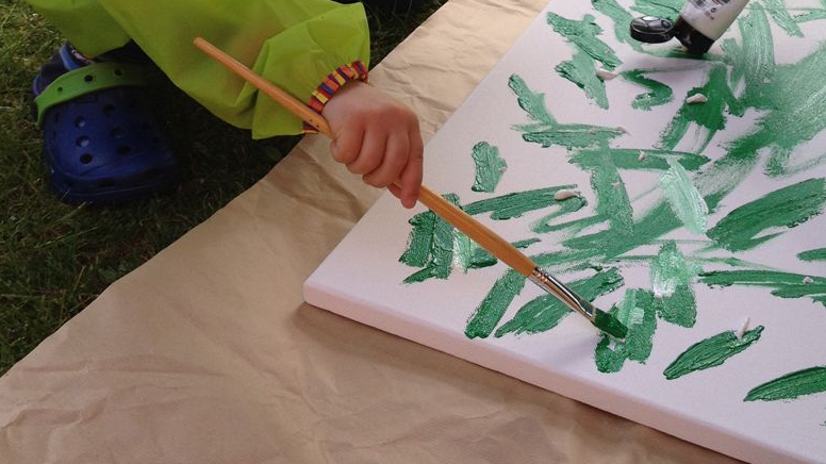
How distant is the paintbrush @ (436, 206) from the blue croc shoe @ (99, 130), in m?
The distance is about 0.260 m.

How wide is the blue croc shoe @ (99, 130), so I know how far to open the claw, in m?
0.068 m wide.

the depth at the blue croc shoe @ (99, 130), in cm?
About 85.6 cm.

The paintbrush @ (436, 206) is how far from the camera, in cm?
The paintbrush @ (436, 206) sits about 69.7 cm away.

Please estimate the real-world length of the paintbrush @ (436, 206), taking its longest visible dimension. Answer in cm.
Somewhere around 24.7 cm.

